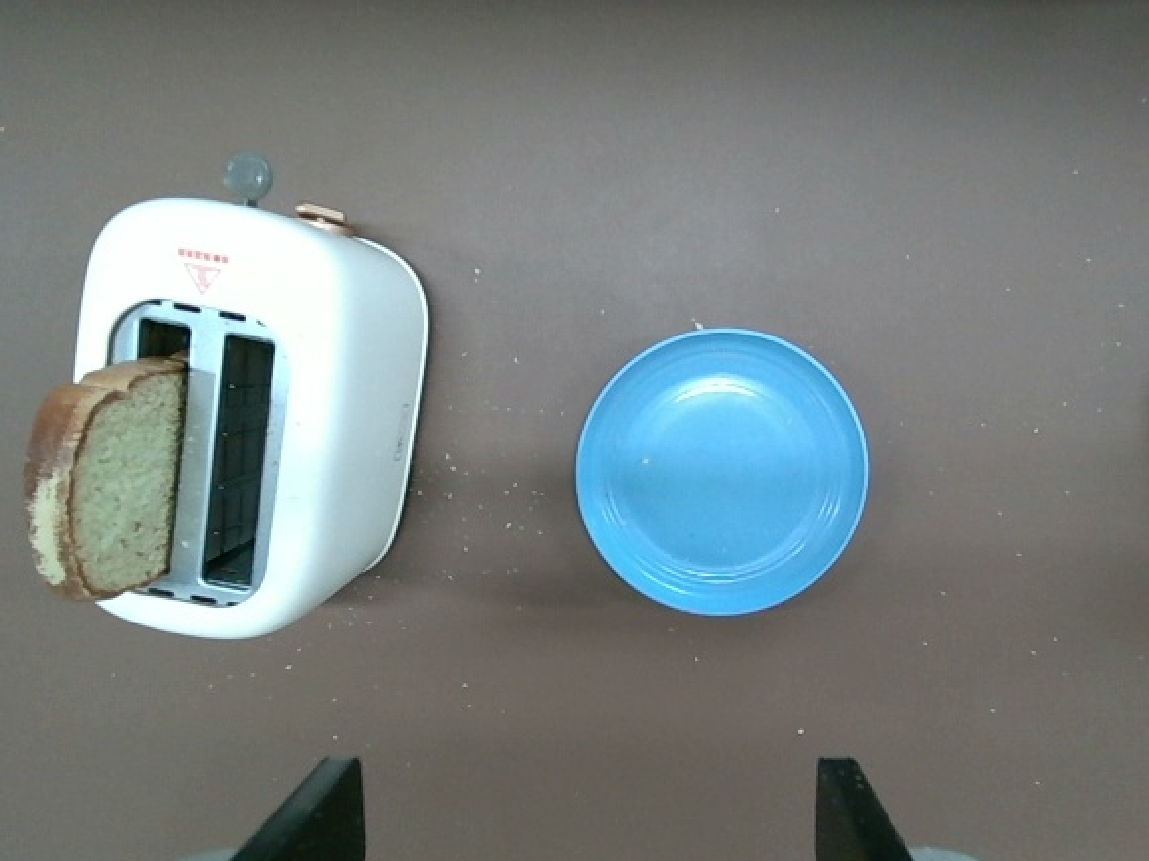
Prompt: Does the left side of the frame lie nearer to the toaster than the right side does?
Response: Yes

Prompt: Were the photo reflected across its vertical midline, where would the toaster end up, left or right?
Response: Right

